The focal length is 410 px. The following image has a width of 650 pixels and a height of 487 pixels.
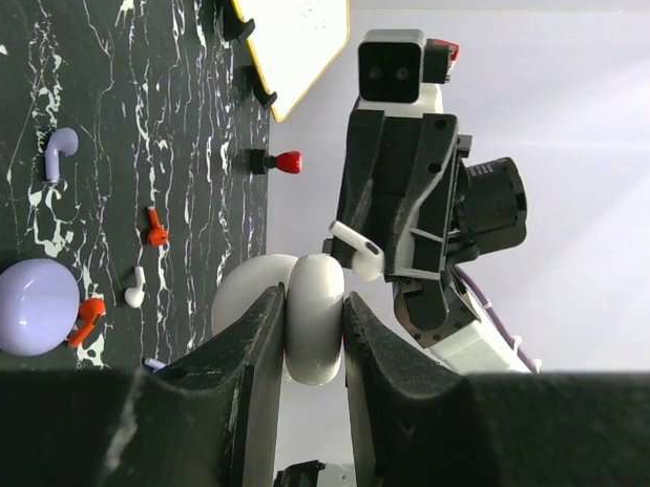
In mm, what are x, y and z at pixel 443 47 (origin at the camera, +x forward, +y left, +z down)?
(266, -77, -127)

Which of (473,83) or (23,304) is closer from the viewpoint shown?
(23,304)

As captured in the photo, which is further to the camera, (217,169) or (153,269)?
(217,169)

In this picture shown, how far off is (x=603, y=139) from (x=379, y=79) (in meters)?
0.653

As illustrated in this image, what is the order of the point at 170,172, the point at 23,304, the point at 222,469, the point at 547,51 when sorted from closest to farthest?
the point at 222,469, the point at 23,304, the point at 170,172, the point at 547,51

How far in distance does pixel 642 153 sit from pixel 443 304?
2.088ft

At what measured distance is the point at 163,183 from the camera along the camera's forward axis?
0.364m

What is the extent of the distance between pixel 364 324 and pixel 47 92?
0.753 ft

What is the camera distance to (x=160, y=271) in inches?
14.29

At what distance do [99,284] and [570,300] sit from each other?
2.519ft

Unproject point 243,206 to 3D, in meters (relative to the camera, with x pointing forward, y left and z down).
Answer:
(0.606, 0.121, -0.055)

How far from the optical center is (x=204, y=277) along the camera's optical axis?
1.534ft

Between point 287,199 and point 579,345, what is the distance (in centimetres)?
60.3

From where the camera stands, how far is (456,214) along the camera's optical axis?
12.99 inches

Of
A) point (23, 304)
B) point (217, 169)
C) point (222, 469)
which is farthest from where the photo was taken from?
point (217, 169)

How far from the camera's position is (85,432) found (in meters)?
0.031

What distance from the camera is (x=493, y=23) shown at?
749mm

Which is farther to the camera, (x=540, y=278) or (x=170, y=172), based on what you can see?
(x=540, y=278)

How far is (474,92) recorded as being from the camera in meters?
0.756

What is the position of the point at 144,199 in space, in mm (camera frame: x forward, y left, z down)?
(332, 147, -36)

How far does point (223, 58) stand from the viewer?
19.69 inches

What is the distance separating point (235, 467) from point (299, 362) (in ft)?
0.221

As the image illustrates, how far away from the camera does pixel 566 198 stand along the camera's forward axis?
0.743 meters
